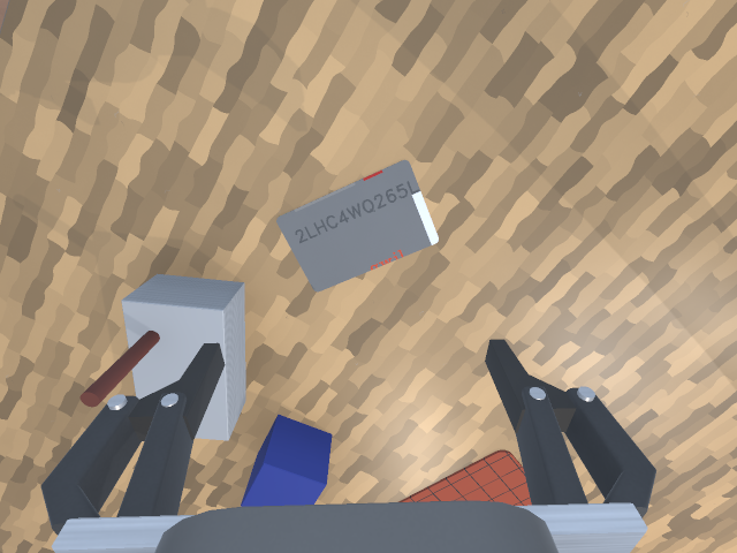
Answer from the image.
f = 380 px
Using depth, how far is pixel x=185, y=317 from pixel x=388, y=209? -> 13 cm
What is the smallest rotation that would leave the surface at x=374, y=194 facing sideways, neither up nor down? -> 90°
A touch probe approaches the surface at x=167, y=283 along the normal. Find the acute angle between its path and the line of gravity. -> 90°
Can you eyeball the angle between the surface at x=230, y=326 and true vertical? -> 0°
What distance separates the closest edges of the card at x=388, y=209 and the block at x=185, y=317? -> 4 cm
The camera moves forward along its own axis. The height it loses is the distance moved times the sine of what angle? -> 68°
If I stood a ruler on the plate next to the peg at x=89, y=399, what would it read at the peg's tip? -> 5 cm
